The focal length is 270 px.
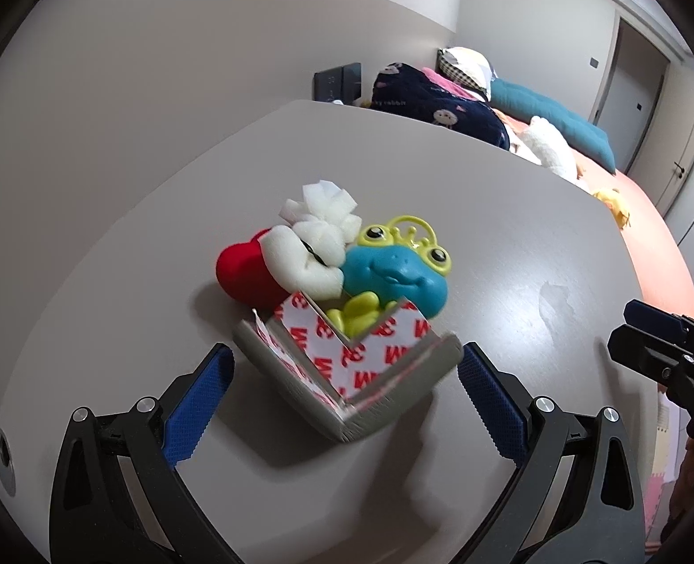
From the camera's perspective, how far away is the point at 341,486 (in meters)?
0.090

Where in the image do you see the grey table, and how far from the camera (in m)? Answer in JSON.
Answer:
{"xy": [501, 225], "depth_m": 0.191}

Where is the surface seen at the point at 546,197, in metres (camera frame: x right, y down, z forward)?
(0.215, -0.090, 0.227)

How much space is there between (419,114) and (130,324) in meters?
0.537

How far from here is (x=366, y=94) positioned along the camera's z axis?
1.717 feet

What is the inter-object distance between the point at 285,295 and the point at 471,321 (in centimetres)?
10.0

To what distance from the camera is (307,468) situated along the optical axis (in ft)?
0.310

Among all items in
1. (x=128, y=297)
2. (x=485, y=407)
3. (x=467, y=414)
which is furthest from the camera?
(x=128, y=297)

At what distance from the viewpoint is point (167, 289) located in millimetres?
143

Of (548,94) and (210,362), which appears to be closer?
(210,362)

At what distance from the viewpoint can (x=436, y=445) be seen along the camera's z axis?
10.1 cm

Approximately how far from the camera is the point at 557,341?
131mm

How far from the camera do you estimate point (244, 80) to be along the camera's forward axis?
240 millimetres

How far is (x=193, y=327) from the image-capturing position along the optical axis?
0.130 meters

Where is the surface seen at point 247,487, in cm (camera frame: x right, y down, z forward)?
(-4.2, 8.8, 8.6)

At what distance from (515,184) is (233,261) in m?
0.270

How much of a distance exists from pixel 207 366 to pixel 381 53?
0.765m

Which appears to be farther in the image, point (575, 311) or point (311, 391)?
point (575, 311)
